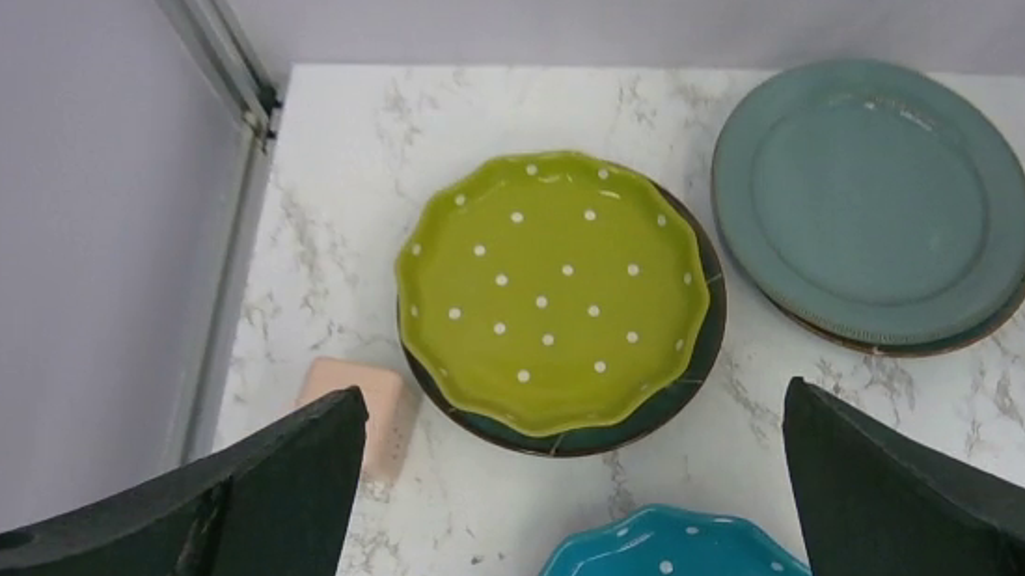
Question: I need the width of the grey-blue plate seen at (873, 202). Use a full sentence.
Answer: Measured across, the grey-blue plate seen at (873, 202) comes to 0.222 meters.

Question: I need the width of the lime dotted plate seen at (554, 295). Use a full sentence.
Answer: Measured across, the lime dotted plate seen at (554, 295) comes to 0.188 meters.

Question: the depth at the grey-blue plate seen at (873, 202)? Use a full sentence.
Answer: By my estimate, the grey-blue plate seen at (873, 202) is 0.509 meters from the camera.

